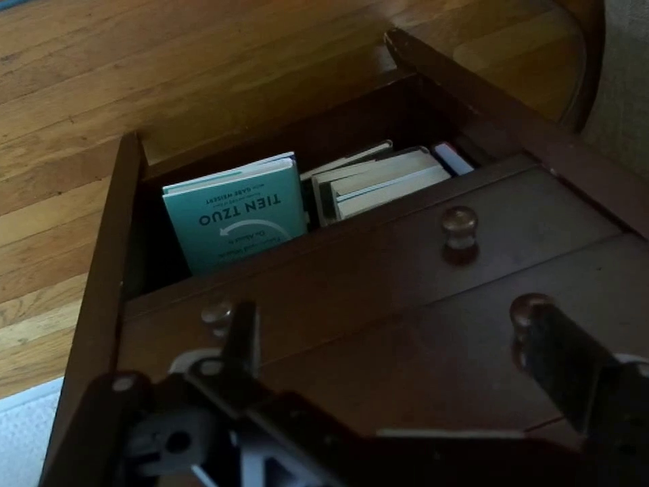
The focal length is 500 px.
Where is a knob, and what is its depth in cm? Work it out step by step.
Location: (460, 220)
Opposite edges: (459, 206), (460, 264)
Span in the image = √((460 − 459)² + (264 − 206)²) = 58 px
True span ≈ 4.2 cm
Distance = focal length × true span ÷ span in the image = 500 × 4.2 ÷ 58 = 36.2 cm
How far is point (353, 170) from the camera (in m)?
0.63
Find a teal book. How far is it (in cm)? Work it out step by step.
Location: (234, 208)
Opposite edges: (176, 232), (301, 197)
Span in the image = √((301 − 176)² + (232 − 197)²) = 130 px
True span ≈ 16.0 cm
Distance = focal length × true span ÷ span in the image = 500 × 16.0 ÷ 130 = 61.5 cm
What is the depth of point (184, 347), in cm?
37.9
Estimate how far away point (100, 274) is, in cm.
48.2
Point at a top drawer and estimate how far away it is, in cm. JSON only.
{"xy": [378, 272], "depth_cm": 37.4}
